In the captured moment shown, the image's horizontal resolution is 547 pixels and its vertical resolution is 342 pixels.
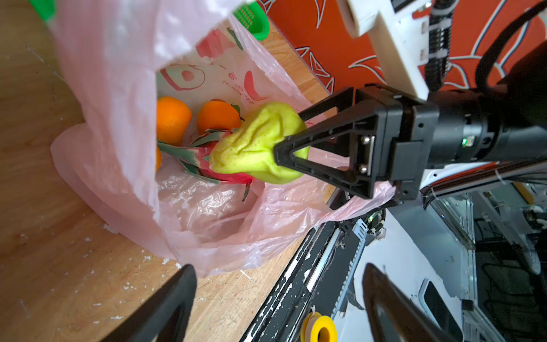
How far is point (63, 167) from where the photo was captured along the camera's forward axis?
0.841ft

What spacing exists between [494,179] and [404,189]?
0.638 metres

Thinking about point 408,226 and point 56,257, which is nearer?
point 56,257

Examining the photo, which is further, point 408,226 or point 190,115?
point 408,226

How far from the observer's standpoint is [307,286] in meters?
0.360

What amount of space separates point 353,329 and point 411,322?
41.0 centimetres

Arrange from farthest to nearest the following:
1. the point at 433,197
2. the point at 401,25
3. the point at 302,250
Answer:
the point at 433,197
the point at 302,250
the point at 401,25

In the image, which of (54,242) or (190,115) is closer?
(54,242)

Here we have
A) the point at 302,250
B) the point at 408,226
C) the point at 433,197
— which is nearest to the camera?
the point at 302,250

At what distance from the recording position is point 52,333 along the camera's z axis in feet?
0.667

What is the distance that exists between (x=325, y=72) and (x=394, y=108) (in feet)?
2.103

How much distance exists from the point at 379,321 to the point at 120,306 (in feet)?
0.975

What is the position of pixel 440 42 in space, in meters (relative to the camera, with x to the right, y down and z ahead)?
(0.111, -0.078, 0.129)

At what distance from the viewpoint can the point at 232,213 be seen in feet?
1.078

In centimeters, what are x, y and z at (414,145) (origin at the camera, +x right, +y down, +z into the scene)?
(9.1, -1.2, 12.7)

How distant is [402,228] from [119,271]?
658mm

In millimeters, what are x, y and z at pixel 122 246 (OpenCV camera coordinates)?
(-206, 101, 255)

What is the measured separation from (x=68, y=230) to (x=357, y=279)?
0.499 meters

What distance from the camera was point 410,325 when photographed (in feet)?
0.205

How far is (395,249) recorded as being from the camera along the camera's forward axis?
1.680 ft

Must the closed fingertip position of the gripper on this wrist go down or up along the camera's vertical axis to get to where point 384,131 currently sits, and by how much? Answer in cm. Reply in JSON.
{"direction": "up", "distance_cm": 7.2}

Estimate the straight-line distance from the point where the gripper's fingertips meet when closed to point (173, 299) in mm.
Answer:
45

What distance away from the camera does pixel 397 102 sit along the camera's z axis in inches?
5.20

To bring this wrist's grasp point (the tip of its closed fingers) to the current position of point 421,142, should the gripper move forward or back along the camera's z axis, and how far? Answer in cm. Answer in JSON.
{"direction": "forward", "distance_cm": 3.0}

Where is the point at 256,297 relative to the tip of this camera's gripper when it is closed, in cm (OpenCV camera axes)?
(-3.2, 15.0, 21.6)

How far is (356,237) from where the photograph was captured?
1.520ft

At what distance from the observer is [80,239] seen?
23.9cm
